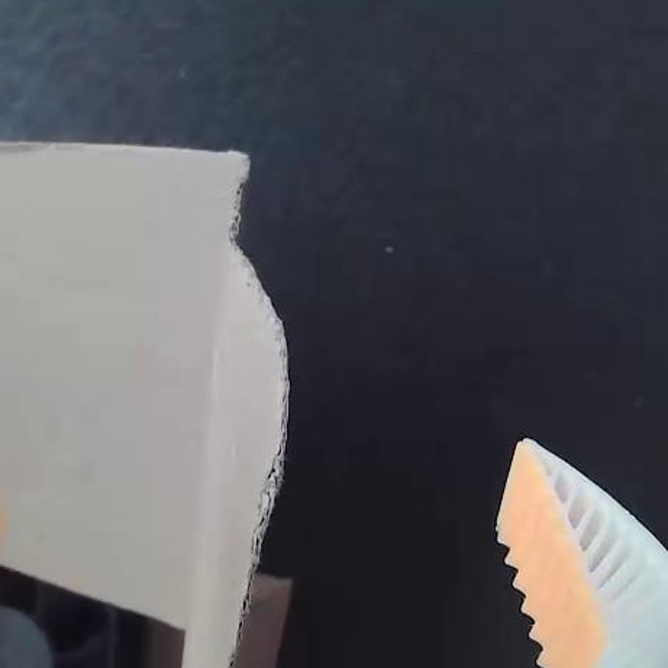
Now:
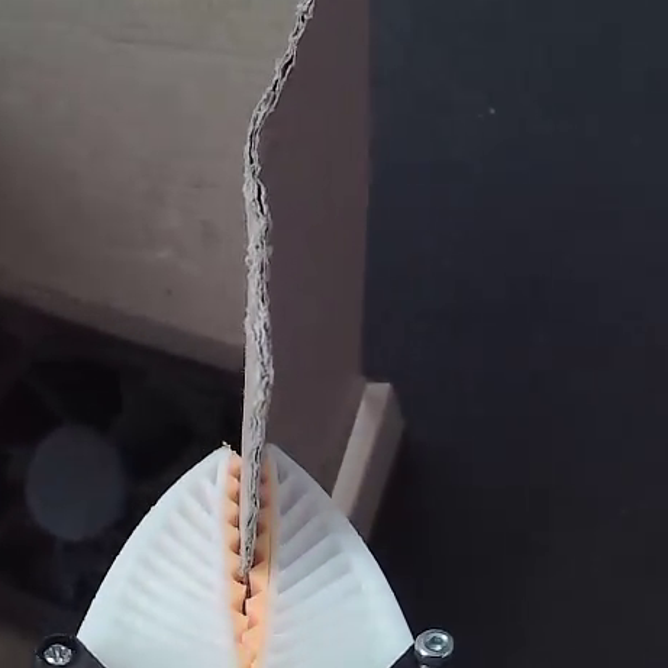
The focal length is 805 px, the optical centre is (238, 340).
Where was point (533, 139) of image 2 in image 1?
[437, 274]
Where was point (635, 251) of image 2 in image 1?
[549, 397]
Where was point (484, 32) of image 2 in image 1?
[384, 138]
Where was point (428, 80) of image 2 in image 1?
[320, 210]
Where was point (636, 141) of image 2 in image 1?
[558, 260]
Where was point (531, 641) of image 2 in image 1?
out of view
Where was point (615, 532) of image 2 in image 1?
out of view
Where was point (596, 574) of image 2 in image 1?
out of view
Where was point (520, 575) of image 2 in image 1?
out of view
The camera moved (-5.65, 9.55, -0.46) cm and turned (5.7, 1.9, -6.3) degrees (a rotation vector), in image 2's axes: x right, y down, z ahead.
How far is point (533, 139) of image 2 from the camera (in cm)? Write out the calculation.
Match in image 1: (437, 274)
Lens distortion: too large to triangulate
Depth by eye ≈ 30.2 cm
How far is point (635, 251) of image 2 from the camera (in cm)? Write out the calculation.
Match in image 1: (549, 397)
Lens distortion: too large to triangulate
Depth by eye ≈ 27.9 cm
